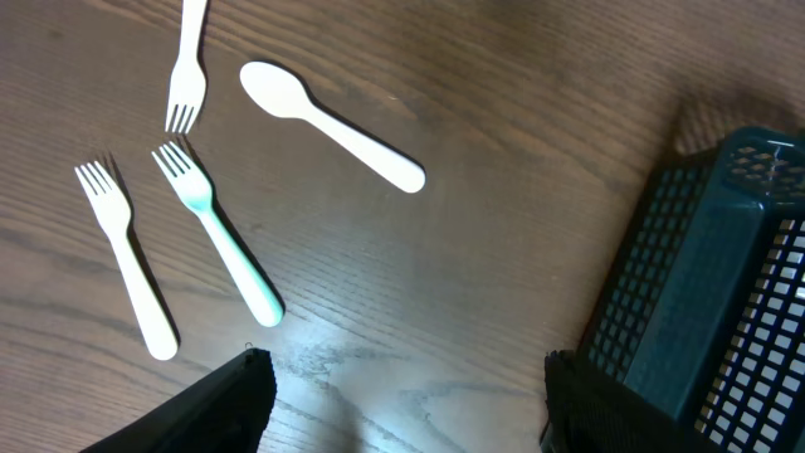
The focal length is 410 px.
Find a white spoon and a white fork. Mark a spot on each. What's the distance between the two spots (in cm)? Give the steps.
White spoon: pixel (272, 86), depth ≈ 31.2 cm
White fork: pixel (107, 199), depth ≈ 31.5 cm
Offset across the image ≈ 15.6 cm
Depth offset = 31.5 - 31.2 = 0.3 cm
Distance = sqrt(offset across the image^2 + depth offset^2) = sqrt(15.6^2 + 0.3^2) = 15.6 cm
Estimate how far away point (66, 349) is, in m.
0.327
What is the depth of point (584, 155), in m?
0.327
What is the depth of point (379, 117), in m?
0.320
